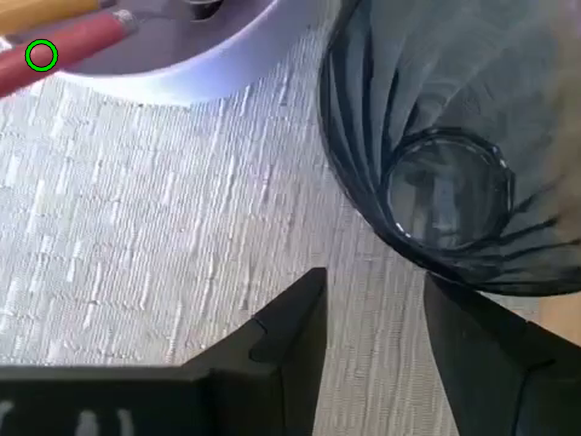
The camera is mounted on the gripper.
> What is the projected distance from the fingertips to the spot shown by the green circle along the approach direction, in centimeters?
3.9 cm
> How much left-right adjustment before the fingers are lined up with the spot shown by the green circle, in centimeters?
10.9 cm to the left
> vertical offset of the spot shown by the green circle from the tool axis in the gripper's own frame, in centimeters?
6.3 cm up
